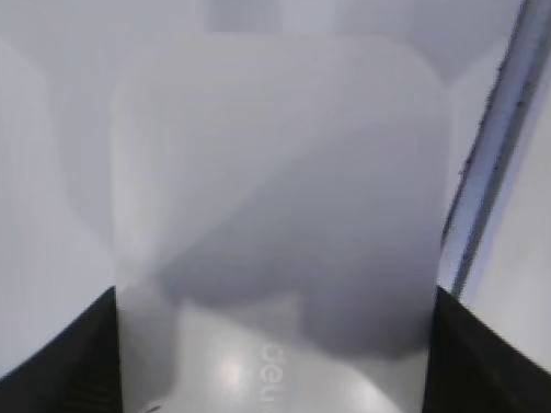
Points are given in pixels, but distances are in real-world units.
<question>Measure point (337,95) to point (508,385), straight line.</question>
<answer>About 0.056 metres.</answer>
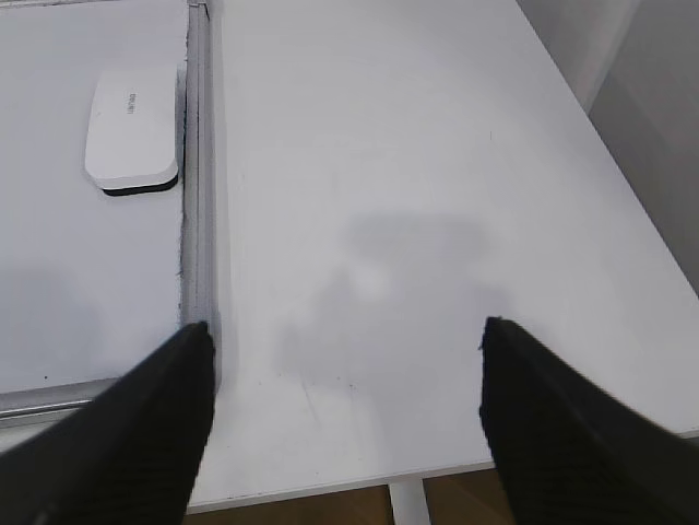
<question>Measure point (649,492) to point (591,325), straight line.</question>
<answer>About 0.309 metres.</answer>
